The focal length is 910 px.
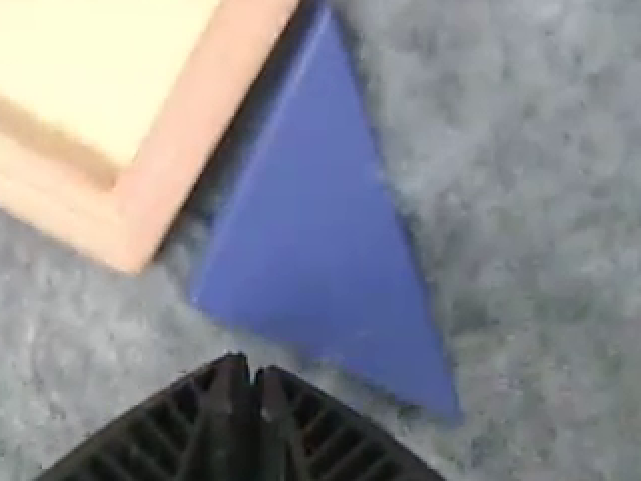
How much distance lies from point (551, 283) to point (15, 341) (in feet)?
0.285

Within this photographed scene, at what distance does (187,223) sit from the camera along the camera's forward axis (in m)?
0.143

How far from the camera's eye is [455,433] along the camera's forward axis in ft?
0.500

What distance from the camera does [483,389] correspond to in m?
0.151

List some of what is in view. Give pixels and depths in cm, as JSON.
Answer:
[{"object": "dark blue triangle", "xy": [317, 235], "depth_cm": 13.9}]

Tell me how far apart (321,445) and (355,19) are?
0.212ft

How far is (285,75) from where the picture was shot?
0.135 metres

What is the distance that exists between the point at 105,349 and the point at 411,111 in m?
0.062

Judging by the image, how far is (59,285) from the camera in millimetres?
143

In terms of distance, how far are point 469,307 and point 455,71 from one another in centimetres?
3.8

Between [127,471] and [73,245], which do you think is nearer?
[127,471]

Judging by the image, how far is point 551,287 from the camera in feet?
0.489

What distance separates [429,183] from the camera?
144mm

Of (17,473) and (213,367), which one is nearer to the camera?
(213,367)

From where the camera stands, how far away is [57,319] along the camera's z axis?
14.4 centimetres

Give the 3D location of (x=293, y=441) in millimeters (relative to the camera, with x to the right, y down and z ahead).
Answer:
(-3, 25, 111)

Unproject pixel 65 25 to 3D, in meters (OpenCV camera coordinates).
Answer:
(-0.037, -0.032, 0.132)
